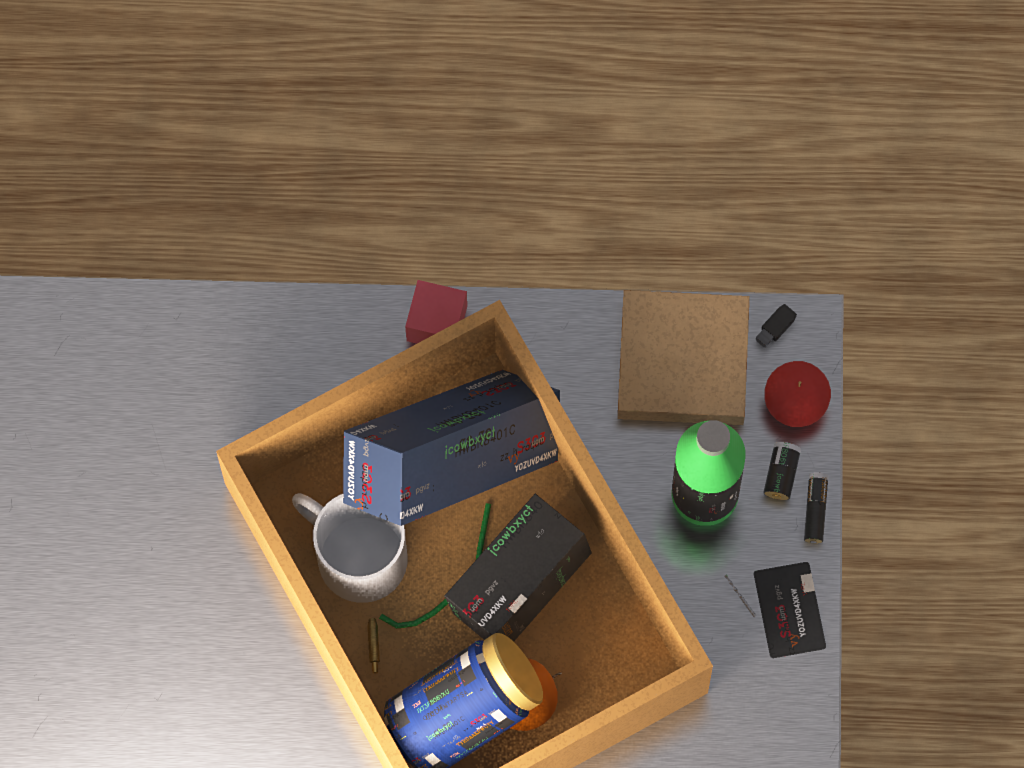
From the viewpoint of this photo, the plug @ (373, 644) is 13 ft away.
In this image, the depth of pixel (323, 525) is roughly 13 ft.
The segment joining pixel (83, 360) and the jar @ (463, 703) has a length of 2 ft.
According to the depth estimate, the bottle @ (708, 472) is 13 ft from the camera.
